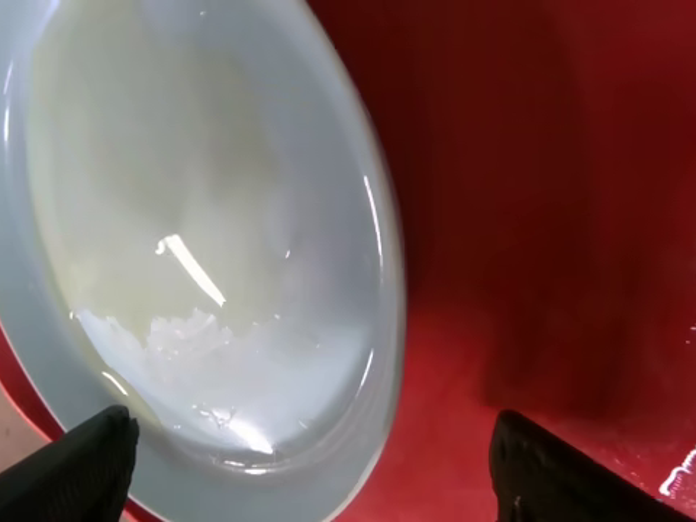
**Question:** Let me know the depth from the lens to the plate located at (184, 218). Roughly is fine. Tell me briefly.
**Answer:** 127 mm or so.

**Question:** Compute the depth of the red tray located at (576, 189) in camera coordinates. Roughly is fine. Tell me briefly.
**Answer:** Estimated at 88 mm.

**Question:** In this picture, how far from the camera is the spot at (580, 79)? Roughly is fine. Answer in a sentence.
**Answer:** The depth is 83 mm.

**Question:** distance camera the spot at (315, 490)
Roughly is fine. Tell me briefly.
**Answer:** About 130 mm.

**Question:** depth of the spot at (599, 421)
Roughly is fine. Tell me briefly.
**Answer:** 97 mm.

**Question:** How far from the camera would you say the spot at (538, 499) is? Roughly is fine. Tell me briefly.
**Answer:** About 79 mm from the camera.

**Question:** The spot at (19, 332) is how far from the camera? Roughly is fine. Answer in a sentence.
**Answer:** It's about 170 mm away.

